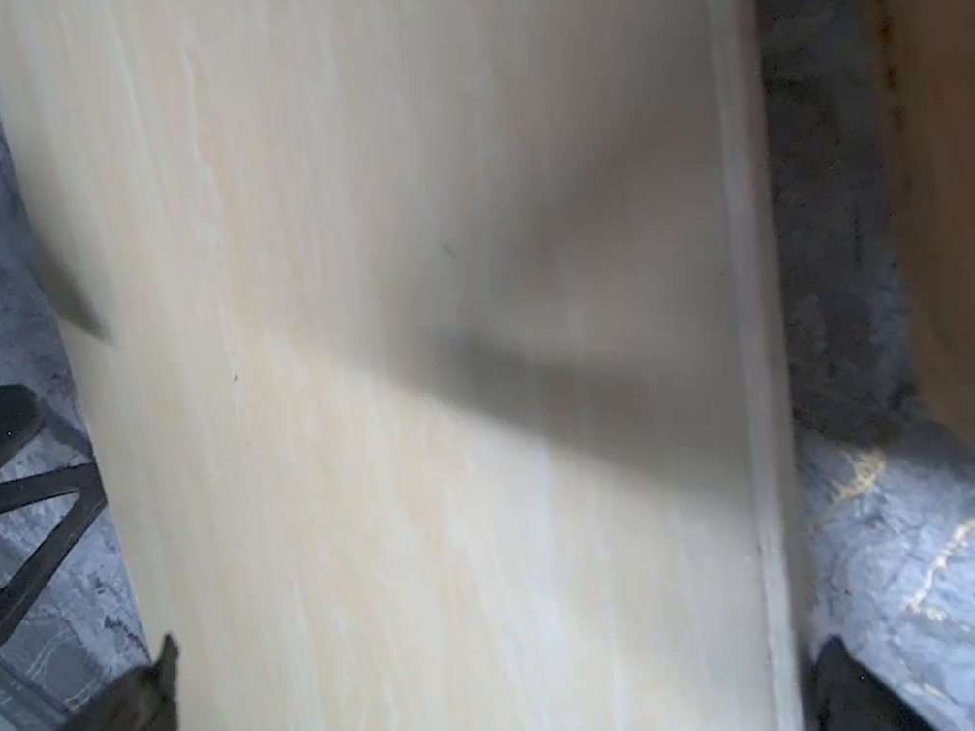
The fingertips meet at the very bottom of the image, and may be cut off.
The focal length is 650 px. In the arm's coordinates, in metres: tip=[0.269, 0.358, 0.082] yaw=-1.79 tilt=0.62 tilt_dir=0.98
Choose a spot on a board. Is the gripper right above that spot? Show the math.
Board: at (361, 9)
Where the gripper would land: (670, 502)
Gap right in the image ≈ -0.049 m
Gap up in the image ≈ 0.097 m
Image right, in the arm's axes = (cos(yaw), sin(yaw)) = (cos(-1.79), sin(-1.79)) = (-0.217, -0.976)
Image up, in the arm's axes = (-sin(yaw), cos(yaw)) = (0.976, -0.217)
Move = gap right × image right + gap up × image up = -0.049 × (-0.217, -0.976) + 0.097 × (0.976, -0.217) = (0.105, 0.027) m
New position = tip + move = (0.269, 0.358) + (0.105, 0.027) = (0.374, 0.385) m
Distance to move = √(0.105² + 0.027²) = 0.108 m
Lined up (within 0.02 m)? 0.108 ≥ 0.02, so no
